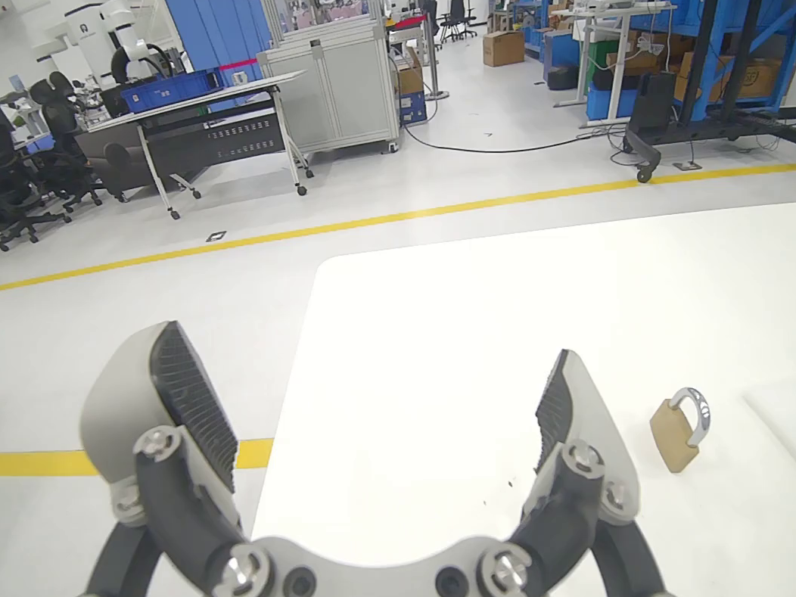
What would you say the width of the padlock is?
(A) 0.06 m
(B) 0.04 m
-> B
How far is the table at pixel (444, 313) to the padlock at pixel (679, 430)?
(A) 0.24 m
(B) 0.17 m
-> A
Is the table nearer to the camera than the padlock, or the other way round?
(A) the padlock
(B) the table
-> A
